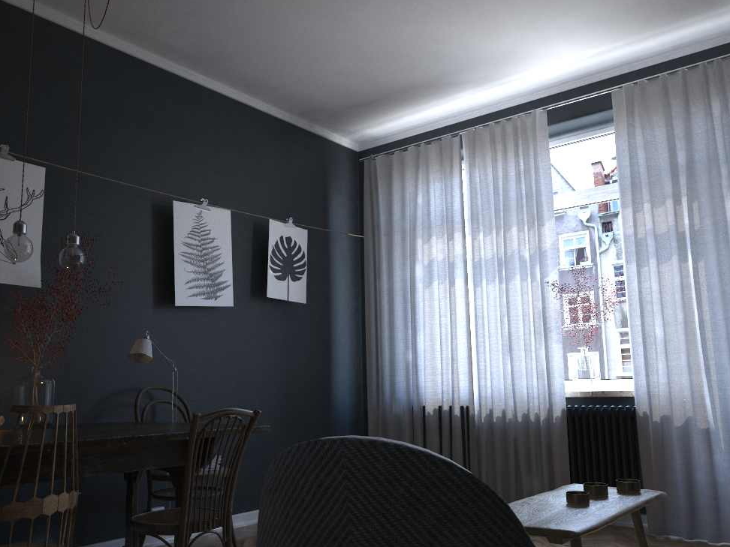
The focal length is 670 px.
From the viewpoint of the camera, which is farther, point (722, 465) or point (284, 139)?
point (284, 139)

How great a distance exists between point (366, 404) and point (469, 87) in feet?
8.60

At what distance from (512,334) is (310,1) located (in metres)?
2.48

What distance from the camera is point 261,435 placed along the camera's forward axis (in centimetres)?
460

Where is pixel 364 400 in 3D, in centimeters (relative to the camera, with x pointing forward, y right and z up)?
(552, 0, -106)

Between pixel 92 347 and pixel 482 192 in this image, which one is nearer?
pixel 92 347

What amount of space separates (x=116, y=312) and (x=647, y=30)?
11.8 ft

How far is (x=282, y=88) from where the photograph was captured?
4756 millimetres

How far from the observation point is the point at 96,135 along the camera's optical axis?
3.87 m

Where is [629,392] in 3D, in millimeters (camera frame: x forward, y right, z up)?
(4194, 1664, -751)

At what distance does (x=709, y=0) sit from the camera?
378 cm

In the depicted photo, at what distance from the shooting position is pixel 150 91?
13.8ft

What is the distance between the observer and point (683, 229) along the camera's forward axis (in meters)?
3.96

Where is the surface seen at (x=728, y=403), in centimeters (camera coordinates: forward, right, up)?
(373, 203, -73)

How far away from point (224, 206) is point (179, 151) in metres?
0.48

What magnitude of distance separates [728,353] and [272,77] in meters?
3.33

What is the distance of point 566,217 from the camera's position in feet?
16.0

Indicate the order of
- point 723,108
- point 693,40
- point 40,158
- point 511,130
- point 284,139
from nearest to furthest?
point 40,158 → point 723,108 → point 693,40 → point 511,130 → point 284,139

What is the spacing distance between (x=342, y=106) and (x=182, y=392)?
242cm

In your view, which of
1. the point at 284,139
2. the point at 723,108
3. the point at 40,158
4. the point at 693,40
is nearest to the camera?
the point at 40,158

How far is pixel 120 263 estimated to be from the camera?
12.8 ft

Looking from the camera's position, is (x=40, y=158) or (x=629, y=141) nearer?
(x=40, y=158)

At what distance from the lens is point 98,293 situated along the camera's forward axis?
3.76 meters
